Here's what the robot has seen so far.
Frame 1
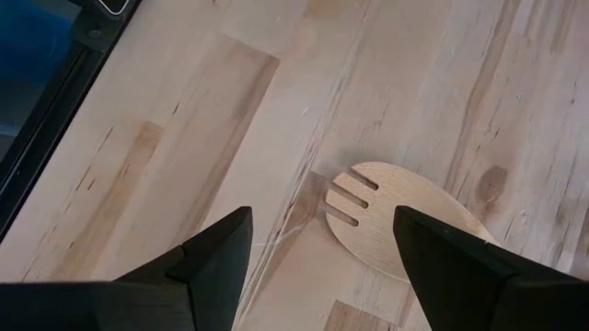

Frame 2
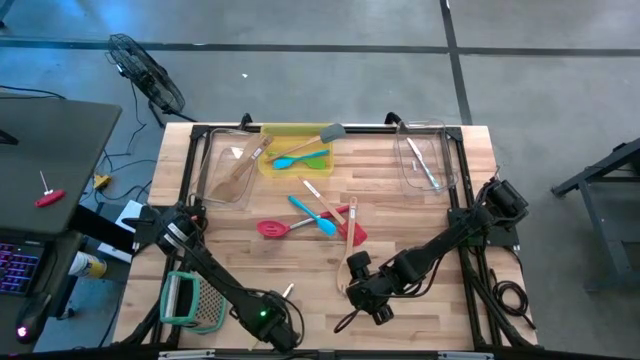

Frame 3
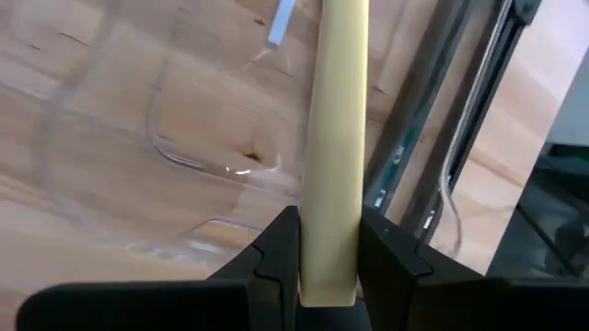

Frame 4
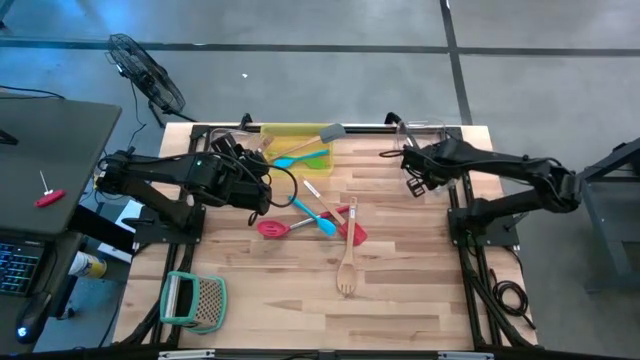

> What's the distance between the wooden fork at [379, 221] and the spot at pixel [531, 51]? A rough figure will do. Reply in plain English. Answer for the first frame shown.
The distance from the wooden fork at [379, 221] to the spot at pixel [531, 51] is 16 centimeters.
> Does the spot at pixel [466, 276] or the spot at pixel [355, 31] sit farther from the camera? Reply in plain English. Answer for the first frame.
Checking the spot at pixel [466, 276] against the spot at pixel [355, 31], the farther from the camera turns out to be the spot at pixel [355, 31].
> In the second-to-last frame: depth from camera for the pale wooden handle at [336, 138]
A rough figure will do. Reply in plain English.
The picture puts the pale wooden handle at [336, 138] at a depth of 9 centimeters.
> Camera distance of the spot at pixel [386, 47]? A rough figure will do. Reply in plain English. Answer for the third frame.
The spot at pixel [386, 47] appears at a camera distance of 24 centimeters.
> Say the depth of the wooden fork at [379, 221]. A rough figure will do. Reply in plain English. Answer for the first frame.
Relative to the camera, the wooden fork at [379, 221] sits at a depth of 18 centimeters.
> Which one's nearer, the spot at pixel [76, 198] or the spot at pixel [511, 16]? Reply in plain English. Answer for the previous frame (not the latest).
Comparing the spot at pixel [76, 198] and the spot at pixel [511, 16], the smaller distance from the camera belongs to the spot at pixel [76, 198].
